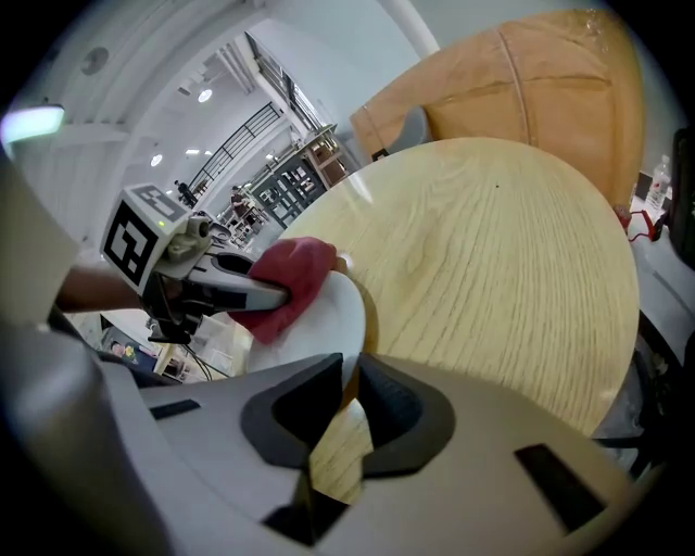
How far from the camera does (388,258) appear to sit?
167 mm

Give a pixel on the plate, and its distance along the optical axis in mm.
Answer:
[323, 318], 147 mm

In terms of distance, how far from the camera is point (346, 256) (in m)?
0.210

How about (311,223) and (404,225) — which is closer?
(404,225)

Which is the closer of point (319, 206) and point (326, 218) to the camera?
point (326, 218)

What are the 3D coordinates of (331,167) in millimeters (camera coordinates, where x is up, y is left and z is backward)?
(1847, 292, -2556)

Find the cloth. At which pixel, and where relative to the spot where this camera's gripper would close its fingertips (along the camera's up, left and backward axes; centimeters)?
[288, 281], offset (4.3, 6.0, -6.7)

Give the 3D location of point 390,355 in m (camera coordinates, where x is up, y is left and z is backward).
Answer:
(-0.060, -0.030, -0.108)

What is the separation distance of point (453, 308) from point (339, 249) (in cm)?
16.7

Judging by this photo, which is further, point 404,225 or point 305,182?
point 305,182

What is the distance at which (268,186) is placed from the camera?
2100 mm

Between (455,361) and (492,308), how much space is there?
0.140ft

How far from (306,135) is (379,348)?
236.1cm

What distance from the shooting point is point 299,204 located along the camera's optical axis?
257.2cm

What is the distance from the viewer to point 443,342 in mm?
93

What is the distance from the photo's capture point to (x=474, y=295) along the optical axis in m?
0.098

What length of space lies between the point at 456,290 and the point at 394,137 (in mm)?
1496

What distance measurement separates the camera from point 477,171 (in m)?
0.168

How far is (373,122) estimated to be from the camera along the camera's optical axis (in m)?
1.132
